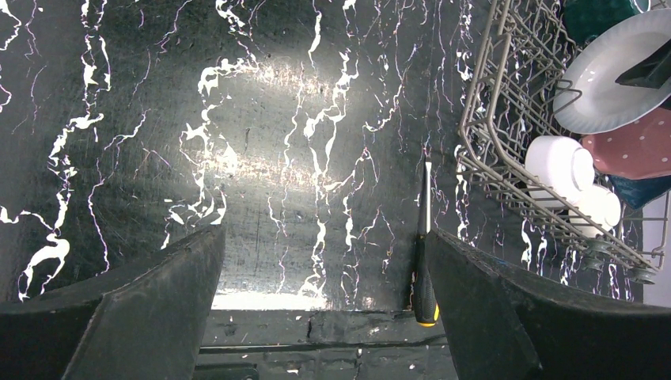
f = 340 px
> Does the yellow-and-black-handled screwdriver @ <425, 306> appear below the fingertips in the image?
yes
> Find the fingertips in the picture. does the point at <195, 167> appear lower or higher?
higher
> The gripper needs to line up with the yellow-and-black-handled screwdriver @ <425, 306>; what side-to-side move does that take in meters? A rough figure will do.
0.11 m to the right
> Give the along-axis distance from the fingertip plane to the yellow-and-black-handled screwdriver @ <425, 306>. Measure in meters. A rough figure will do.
roughly 0.06 m
